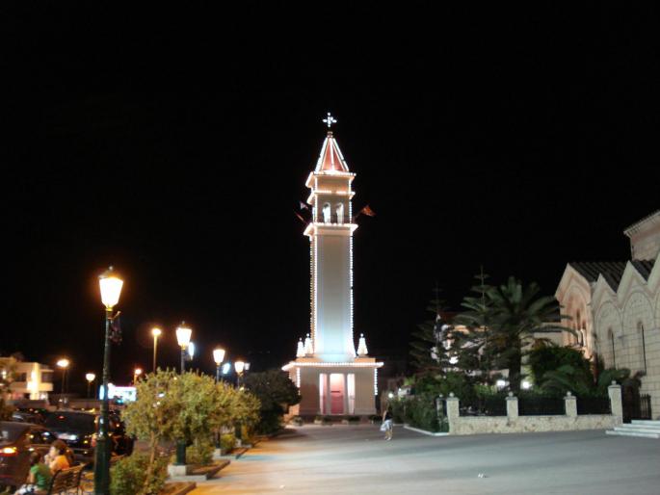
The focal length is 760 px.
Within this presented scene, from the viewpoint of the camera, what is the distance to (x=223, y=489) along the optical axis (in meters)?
15.8

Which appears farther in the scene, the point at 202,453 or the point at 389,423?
the point at 389,423

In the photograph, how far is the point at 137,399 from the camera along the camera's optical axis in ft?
51.4

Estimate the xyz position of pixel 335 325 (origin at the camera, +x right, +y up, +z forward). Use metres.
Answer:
(0.43, -5.83, 57.12)

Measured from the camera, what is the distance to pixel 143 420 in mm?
15359

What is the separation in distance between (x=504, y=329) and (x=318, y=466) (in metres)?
23.6

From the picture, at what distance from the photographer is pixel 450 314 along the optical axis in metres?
75.8

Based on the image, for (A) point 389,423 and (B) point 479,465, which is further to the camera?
(A) point 389,423

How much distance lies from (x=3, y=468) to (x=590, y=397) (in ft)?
89.6

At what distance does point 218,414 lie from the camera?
19000 mm

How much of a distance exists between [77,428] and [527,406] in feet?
67.0

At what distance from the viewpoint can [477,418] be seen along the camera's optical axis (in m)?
33.9

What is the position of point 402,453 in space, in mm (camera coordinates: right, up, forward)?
(2331, -6635, 24516)

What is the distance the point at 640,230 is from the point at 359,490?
33955 mm

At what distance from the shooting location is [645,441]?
2477 centimetres

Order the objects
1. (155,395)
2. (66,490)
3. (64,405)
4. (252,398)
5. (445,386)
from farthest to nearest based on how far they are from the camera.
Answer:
(64,405) → (445,386) → (252,398) → (155,395) → (66,490)

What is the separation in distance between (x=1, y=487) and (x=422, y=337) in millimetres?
38433

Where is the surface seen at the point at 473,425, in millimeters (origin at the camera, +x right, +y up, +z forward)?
(6387, -7909, 33812)

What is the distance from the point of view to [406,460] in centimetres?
2153

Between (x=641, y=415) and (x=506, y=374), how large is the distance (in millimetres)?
14078

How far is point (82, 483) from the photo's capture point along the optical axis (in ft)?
51.0

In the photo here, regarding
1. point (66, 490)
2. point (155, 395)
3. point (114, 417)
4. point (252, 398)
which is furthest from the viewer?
point (252, 398)
